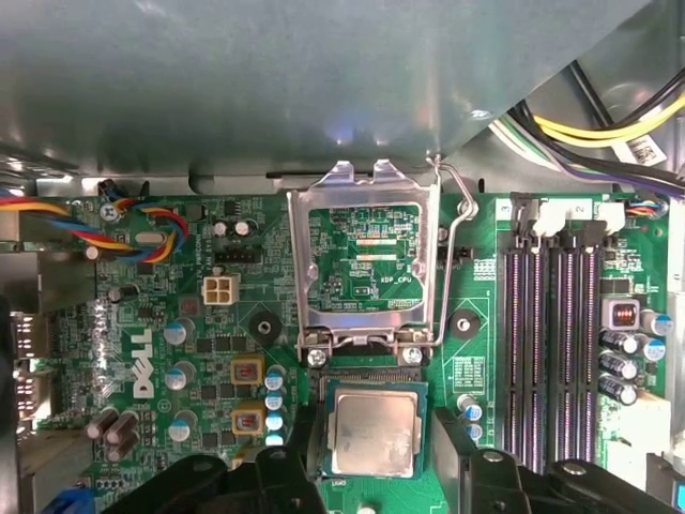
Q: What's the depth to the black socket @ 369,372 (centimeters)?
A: 15.8 cm
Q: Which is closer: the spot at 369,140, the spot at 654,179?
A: the spot at 369,140
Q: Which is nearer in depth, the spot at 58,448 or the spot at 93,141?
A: the spot at 93,141
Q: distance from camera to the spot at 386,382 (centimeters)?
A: 15.5 cm
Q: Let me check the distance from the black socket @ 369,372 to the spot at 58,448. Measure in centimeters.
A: 11.0 cm
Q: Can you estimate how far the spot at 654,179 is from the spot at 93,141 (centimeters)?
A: 18.0 cm
